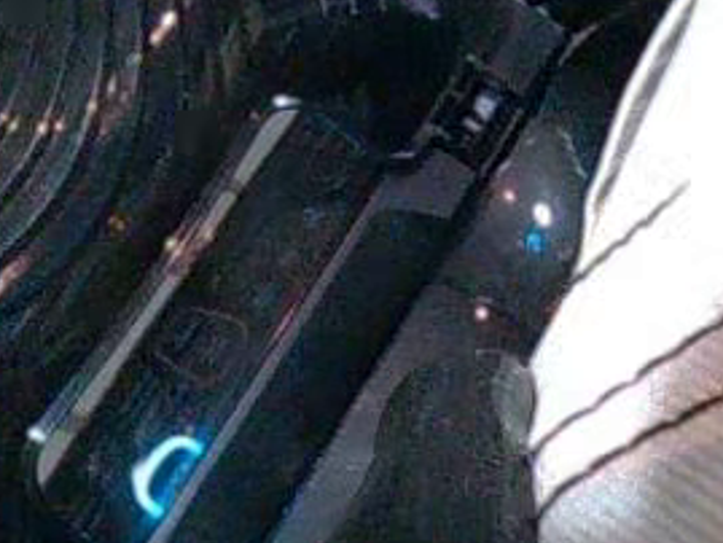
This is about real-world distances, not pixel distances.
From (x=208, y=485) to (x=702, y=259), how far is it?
14.99 inches

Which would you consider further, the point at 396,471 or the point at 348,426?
the point at 348,426

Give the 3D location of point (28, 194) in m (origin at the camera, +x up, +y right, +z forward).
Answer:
(0.031, -0.138, 0.468)

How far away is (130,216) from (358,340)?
0.361 ft

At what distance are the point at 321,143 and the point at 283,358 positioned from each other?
97mm

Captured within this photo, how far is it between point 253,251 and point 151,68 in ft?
0.315

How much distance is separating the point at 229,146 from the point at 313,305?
8.4cm

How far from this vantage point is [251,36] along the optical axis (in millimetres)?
497

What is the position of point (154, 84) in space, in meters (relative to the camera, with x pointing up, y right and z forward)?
(0.081, -0.089, 0.487)

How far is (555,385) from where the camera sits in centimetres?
7.6

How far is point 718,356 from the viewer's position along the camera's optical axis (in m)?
0.064

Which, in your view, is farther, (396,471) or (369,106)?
(369,106)

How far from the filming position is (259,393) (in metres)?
0.438

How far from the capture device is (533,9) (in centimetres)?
49.8

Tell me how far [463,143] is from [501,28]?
0.204ft

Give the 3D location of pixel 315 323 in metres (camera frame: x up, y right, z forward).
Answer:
(-0.022, -0.018, 0.444)

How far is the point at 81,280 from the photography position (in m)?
0.458

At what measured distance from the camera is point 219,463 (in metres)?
0.433

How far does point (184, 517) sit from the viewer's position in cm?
42.9

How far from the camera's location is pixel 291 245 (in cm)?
46.4
